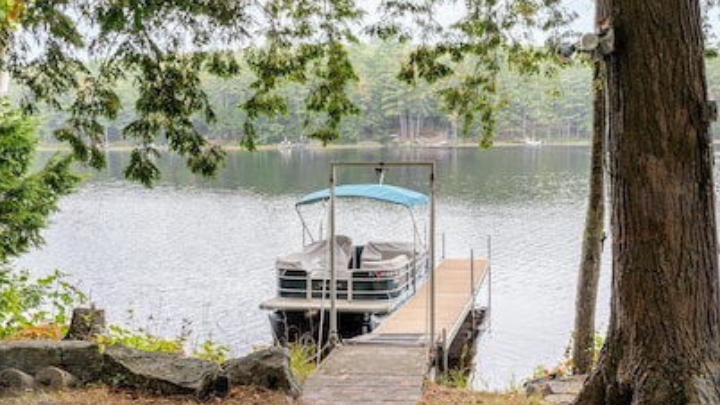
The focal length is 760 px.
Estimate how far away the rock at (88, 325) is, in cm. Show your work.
Edges: (68, 327), (106, 327)
Real size: about 32.6 cm
Size in pixels = 106 - 68 = 38 px
Depth = focal length * real size / size in pixels = 760 * 32.6 / 38 = 652.0 cm
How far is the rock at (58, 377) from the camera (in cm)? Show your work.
Edges: (34, 378), (76, 378)
Real size: about 29.1 cm
Size in pixels = 76 - 34 = 42 px
Depth = focal length * real size / size in pixels = 760 * 29.1 / 42 = 526.6 cm
